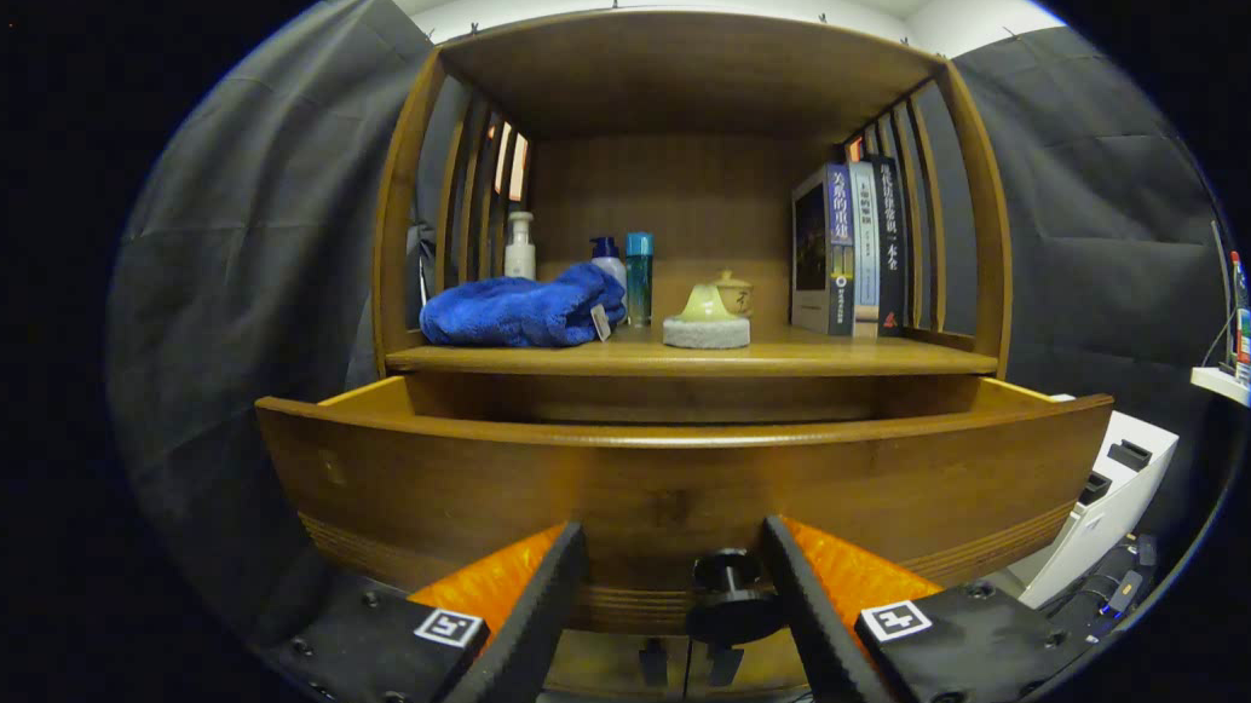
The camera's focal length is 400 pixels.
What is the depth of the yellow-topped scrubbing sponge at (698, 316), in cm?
35.0
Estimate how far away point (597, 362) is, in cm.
27.9
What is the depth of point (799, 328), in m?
0.526
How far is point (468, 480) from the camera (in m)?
0.140
